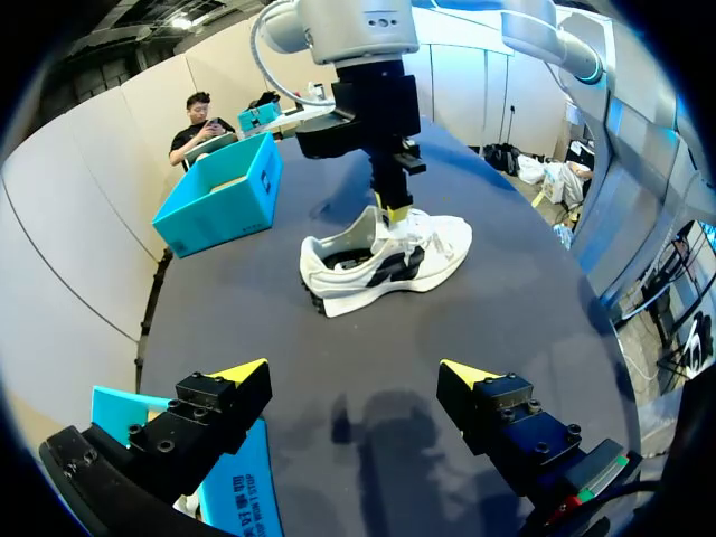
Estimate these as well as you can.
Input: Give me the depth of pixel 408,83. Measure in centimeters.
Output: Close to 15.2 cm.
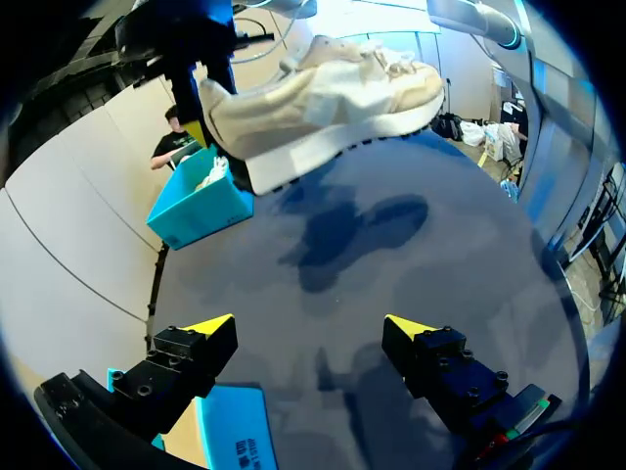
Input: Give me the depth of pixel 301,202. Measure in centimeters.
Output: Close to 50.5 cm.
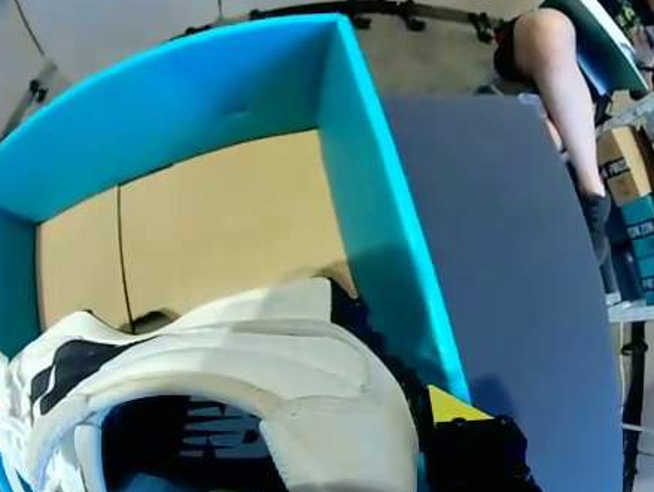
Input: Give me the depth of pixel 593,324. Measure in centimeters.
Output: Close to 27.6 cm.
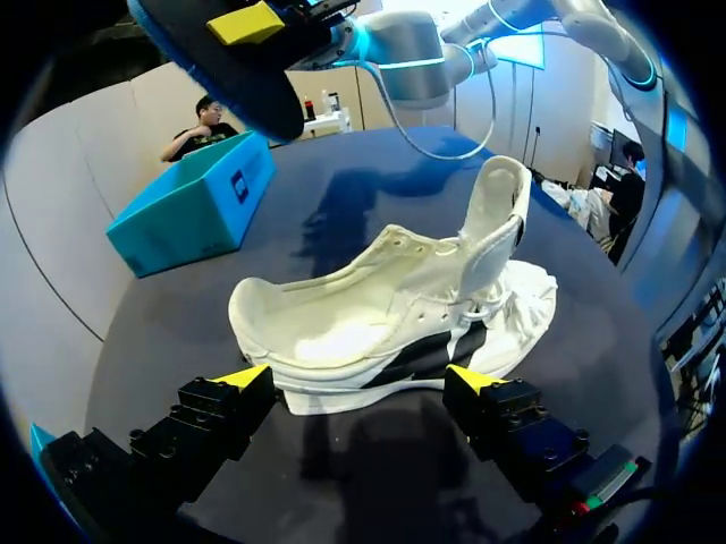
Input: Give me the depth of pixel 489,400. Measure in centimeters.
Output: Close to 6.5 cm.
